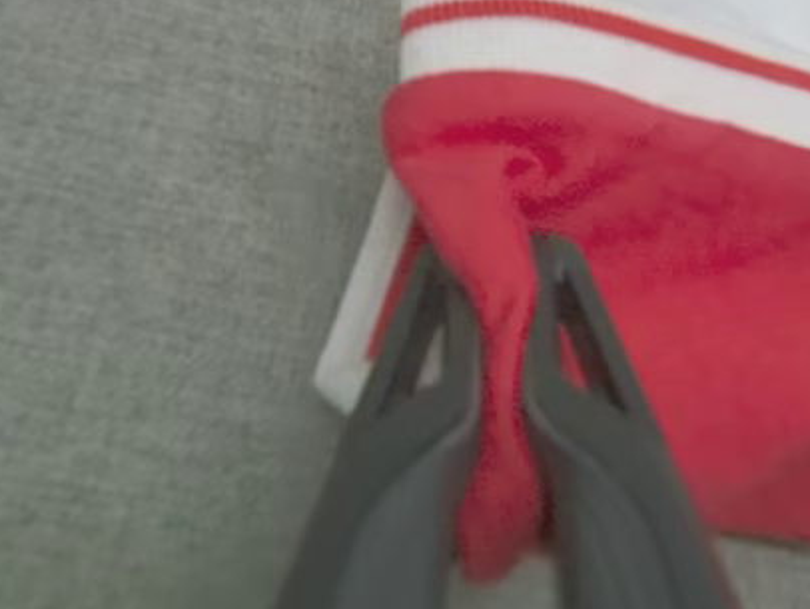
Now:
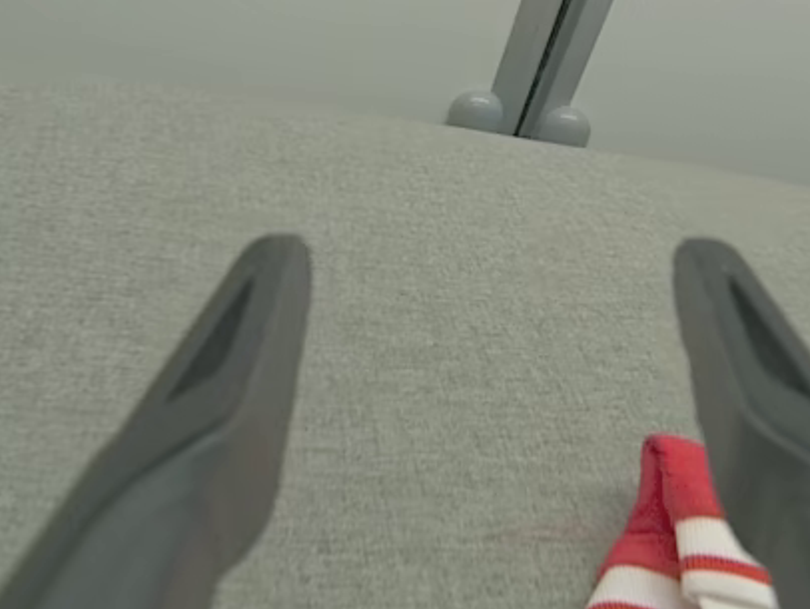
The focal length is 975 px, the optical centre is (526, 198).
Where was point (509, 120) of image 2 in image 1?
out of view
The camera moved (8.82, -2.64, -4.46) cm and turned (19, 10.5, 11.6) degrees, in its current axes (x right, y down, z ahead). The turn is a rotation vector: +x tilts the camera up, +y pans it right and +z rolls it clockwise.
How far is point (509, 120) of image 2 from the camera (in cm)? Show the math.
In image 1: out of view, so can't triangulate
Depth by eye ≈ 73.2 cm
